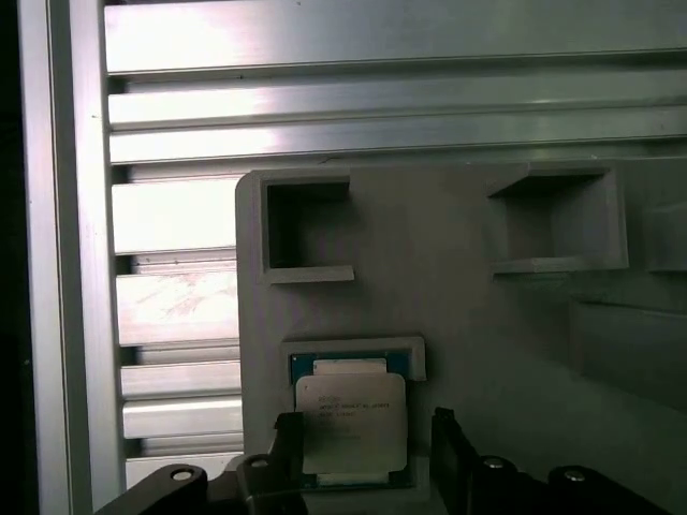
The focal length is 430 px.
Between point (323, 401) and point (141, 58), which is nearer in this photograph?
point (323, 401)

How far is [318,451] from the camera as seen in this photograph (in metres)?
0.16

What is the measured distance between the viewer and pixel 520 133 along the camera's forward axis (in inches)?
7.51

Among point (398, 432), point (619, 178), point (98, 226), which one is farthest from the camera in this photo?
point (98, 226)

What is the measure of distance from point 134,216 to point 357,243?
3.88 inches

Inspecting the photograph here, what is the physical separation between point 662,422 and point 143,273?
236mm

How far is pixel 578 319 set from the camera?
179 millimetres

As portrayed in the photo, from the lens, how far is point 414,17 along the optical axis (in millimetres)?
190

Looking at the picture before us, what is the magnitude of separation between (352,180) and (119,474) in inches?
6.40

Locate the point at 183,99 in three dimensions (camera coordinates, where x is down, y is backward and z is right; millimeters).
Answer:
(-72, -188, -70)

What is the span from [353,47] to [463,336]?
0.14m

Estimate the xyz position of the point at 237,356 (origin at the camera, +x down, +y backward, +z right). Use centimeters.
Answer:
(4.1, -18.6, -4.5)

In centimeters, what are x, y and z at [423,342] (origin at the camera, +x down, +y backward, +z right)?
(3.2, -16.9, 3.3)

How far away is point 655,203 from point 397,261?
0.382 feet

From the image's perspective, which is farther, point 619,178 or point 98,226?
point 98,226

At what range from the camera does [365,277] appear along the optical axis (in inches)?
7.12

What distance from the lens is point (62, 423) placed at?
0.18 meters

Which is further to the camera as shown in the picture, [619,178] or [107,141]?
[107,141]

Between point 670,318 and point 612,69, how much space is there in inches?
4.91

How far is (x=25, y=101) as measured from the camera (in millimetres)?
185

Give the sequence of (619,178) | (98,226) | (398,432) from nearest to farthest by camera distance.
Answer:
(619,178) → (398,432) → (98,226)

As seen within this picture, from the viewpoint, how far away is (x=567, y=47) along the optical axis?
7.55 inches

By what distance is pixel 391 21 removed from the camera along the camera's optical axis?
7.48 inches
